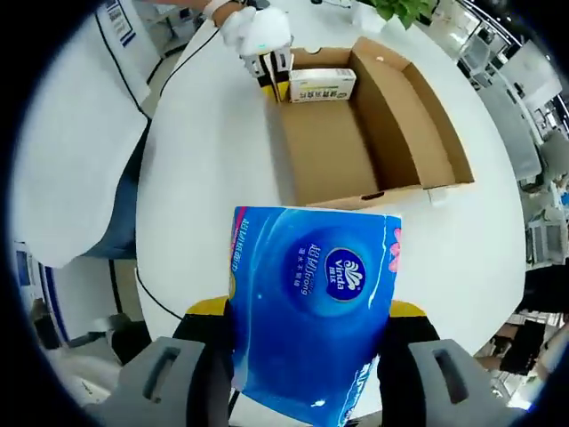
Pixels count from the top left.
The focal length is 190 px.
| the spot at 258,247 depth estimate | 8 cm |
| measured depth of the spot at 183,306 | 24 cm |
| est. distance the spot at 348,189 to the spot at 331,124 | 12 cm |
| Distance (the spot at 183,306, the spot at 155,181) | 23 cm |
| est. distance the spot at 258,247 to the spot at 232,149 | 25 cm |
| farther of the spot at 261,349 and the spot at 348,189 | the spot at 348,189 |
